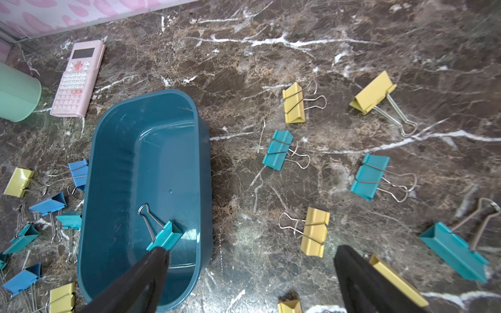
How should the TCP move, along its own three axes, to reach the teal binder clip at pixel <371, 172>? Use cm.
right 14.8 cm, down 2.3 cm and forward 12.2 cm
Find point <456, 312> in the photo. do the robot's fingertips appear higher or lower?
higher
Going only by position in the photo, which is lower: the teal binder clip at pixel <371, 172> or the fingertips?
the fingertips
